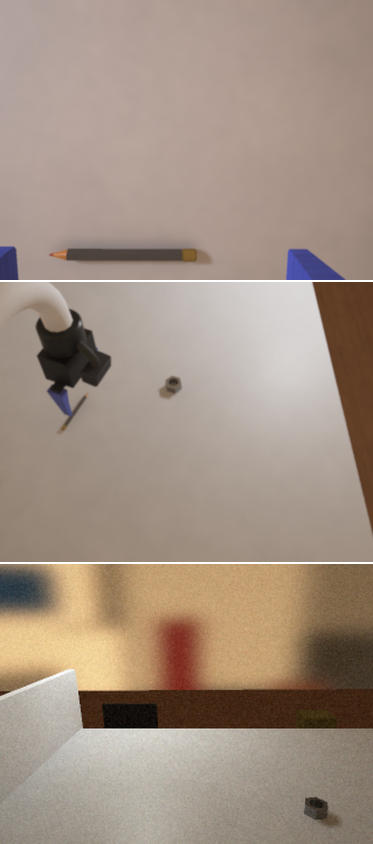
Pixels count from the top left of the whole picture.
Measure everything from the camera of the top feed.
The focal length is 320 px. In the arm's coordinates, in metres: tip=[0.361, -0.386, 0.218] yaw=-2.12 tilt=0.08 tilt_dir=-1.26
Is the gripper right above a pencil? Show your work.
Pencil: pixel (126, 255)
Where the gripper would land: (161, 179)
Gap right in the picture ≈ -0.024 m
Gap up in the picture ≈ -0.051 m
Picture right, in the arm's axes = (cos(yaw), sin(yaw)) = (cos(-2.12), sin(-2.12)) = (-0.522, -0.853)
Picture up, in the arm's axes = (-sin(yaw), cos(yaw)) = (0.853, -0.522)
Move = gap right × picture right + gap up × picture up = -0.024 × (-0.522, -0.853) + (-0.051) × (0.853, -0.522) = (-0.031, 0.047) m
Goal = tip + move = (0.361, -0.386) + (-0.031, 0.047) = (0.330, -0.339) m
Length of the move = √((-0.031)² + 0.047²) = 0.056 m
Lined up (within 0.02 m)? 0.056 ≥ 0.02, so no
